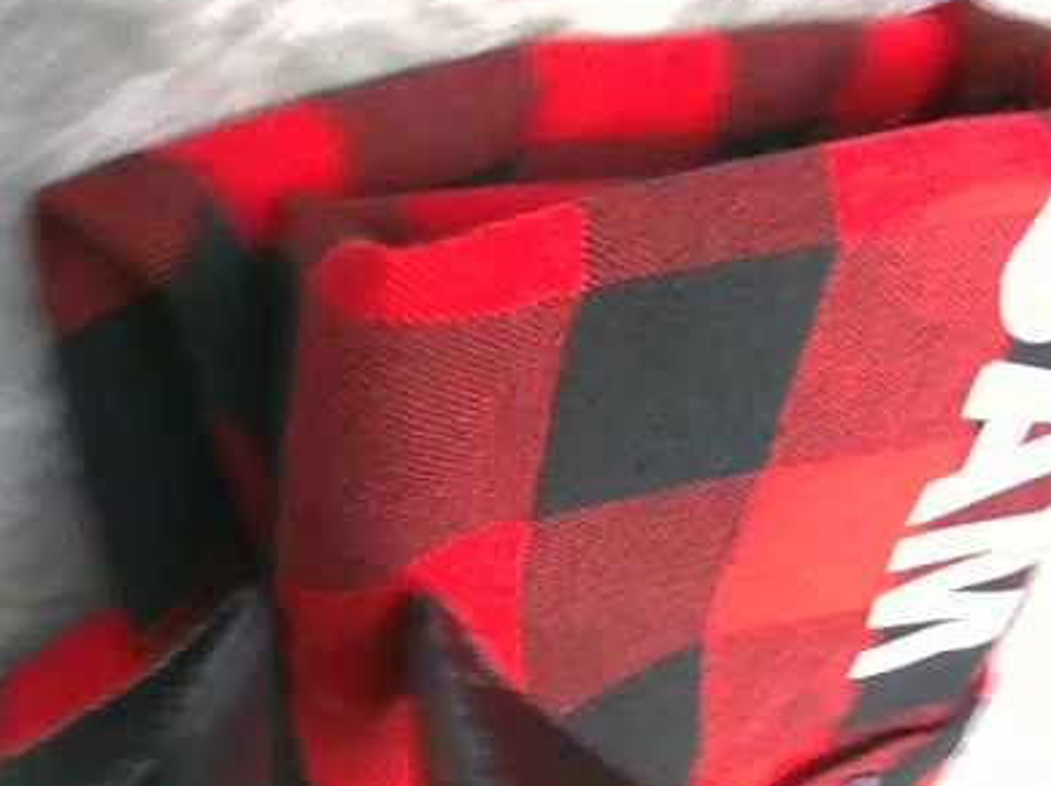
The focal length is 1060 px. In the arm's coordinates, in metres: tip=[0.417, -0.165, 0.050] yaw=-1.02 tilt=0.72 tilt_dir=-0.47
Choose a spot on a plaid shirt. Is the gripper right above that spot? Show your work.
Plaid shirt: pixel (587, 341)
Spot straight below the gripper: (340, 610)
Offset right in the picture ≈ 0.029 m
Offset up in the picture ≈ 0.039 m
Picture right, in the arm's axes = (cos(yaw), sin(yaw)) = (cos(-1.02), sin(-1.02)) = (0.523, -0.852)
Picture up, in the arm's axes = (-sin(yaw), cos(yaw)) = (0.852, 0.523)
Move = offset right · picture right + offset up · picture up = 0.029 · (0.523, -0.852) + 0.039 · (0.852, 0.523) = (0.048, -0.004) m
New position = tip + move = (0.417, -0.165) + (0.048, -0.004) = (0.465, -0.169) m
Distance to move = √(0.048² + (-0.004)²) = 0.048 m
Lined up (within 0.02 m)? 0.048 ≥ 0.02, so no
